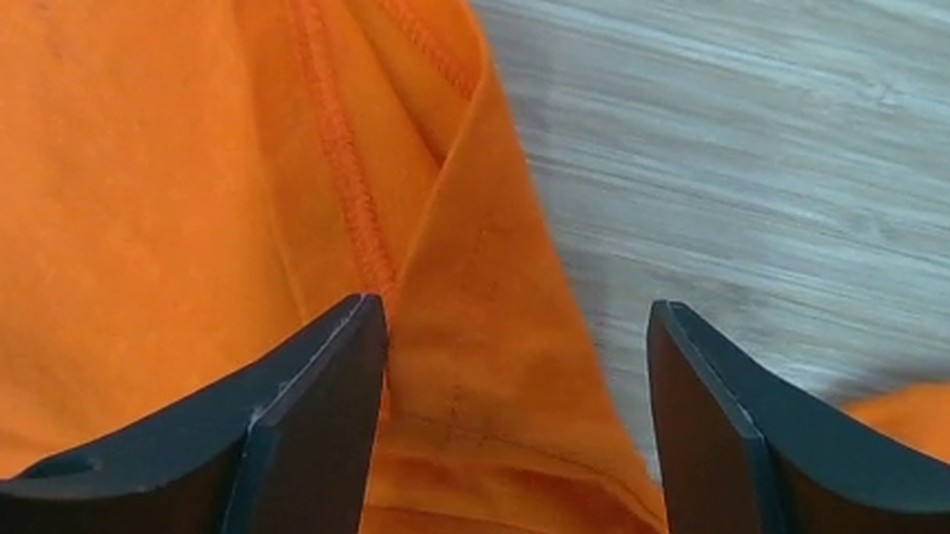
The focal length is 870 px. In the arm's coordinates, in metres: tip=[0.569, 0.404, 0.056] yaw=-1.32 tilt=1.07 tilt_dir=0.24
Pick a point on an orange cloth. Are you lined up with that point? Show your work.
Orange cloth: at (220, 116)
Spot straight below the gripper: (509, 333)
Offset right in the image ≈ -0.060 m
Offset up in the image ≈ 0.043 m
Image right, in the arm's axes = (cos(yaw), sin(yaw)) = (cos(-1.32), sin(-1.32)) = (0.248, -0.969)
Image up, in the arm's axes = (-sin(yaw), cos(yaw)) = (0.969, 0.248)
Move = offset right × image right + offset up × image up = -0.060 × (0.248, -0.969) + 0.043 × (0.969, 0.248) = (0.027, 0.069) m
Target = tip + move = (0.569, 0.404) + (0.027, 0.069) = (0.596, 0.473) m
Length of the move = √(0.027² + 0.069²) = 0.074 m
Lined up (within 0.02 m)? 0.074 ≥ 0.02, so no
